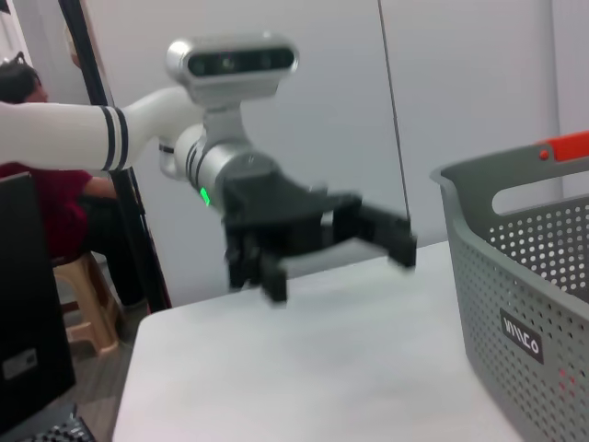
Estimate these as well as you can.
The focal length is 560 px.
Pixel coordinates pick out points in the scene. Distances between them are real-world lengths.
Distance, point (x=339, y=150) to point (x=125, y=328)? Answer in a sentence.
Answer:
Point (x=339, y=150) and point (x=125, y=328) sit about 189.7 cm from each other.
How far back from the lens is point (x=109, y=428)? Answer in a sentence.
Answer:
Point (x=109, y=428) appears at a camera distance of 172.7 cm.
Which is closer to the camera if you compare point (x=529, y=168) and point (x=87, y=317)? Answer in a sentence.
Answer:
Out of point (x=529, y=168) and point (x=87, y=317), closest to the camera is point (x=529, y=168).
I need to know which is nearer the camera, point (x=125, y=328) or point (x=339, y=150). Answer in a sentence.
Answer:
In the depth comparison of point (x=125, y=328) and point (x=339, y=150), the closer one is point (x=339, y=150).
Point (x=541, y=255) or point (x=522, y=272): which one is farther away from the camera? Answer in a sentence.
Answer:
Of the pair point (x=541, y=255) and point (x=522, y=272), the one farther out is point (x=541, y=255).
